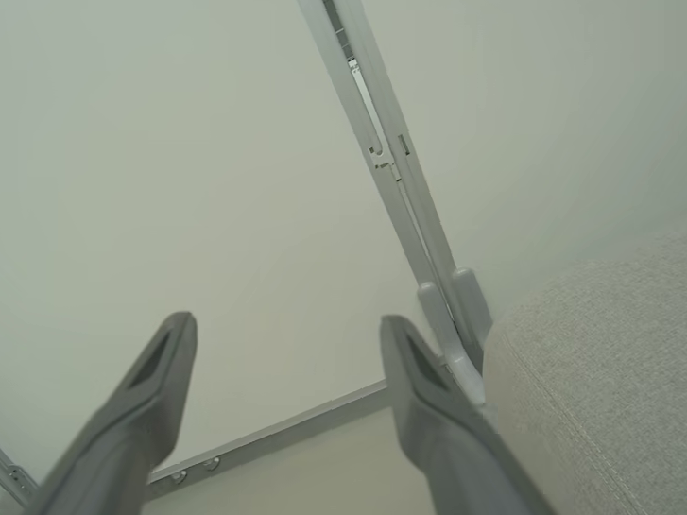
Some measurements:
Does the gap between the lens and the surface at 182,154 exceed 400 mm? yes
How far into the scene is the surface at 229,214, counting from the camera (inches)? 31.2 in
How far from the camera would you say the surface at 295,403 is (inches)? 36.4 in
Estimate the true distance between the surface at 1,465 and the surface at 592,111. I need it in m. 1.288 m
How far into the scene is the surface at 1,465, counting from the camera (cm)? 84.1 cm
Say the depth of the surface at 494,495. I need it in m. 0.071 m
